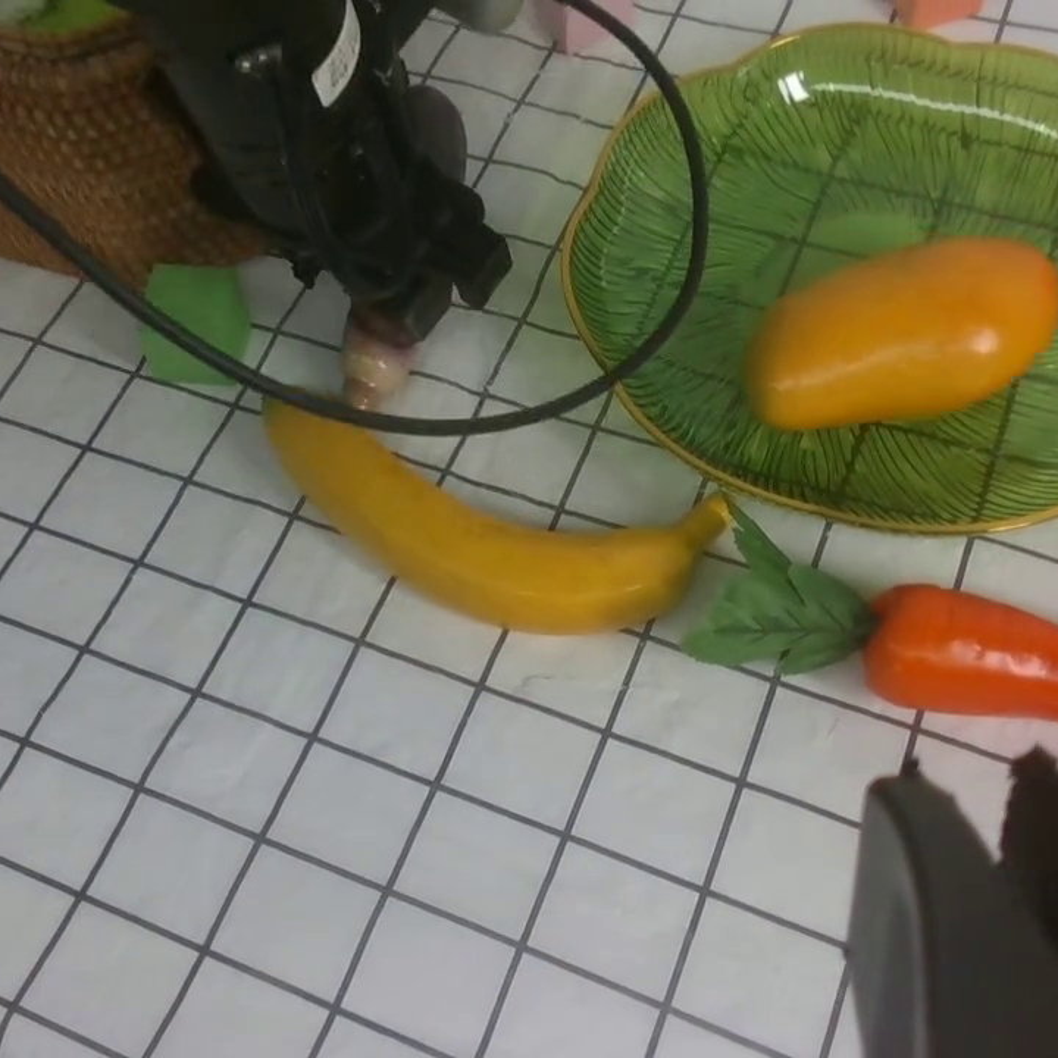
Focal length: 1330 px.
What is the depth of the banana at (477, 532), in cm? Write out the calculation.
Physical size ~ 14.6 cm
Endpoints: (308, 497), (690, 577)
Size in the image = sqrt((690 - 308)**2 + (577 - 497)**2) = 390 px
Depth = focal length * physical size / size in the image = 1330 * 14.6 / 390 = 49.8 cm
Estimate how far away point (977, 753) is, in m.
0.449
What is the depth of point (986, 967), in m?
0.084
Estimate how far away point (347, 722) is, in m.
0.475
